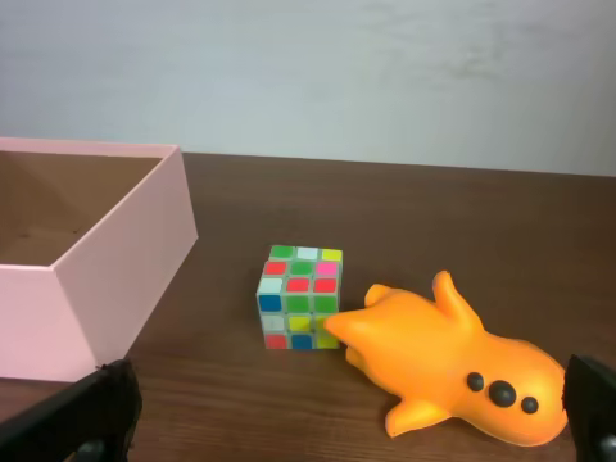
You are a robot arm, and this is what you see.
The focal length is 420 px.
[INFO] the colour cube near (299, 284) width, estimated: 57 mm
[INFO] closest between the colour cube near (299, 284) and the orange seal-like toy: the orange seal-like toy
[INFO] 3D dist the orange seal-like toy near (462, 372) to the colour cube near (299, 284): 122 mm
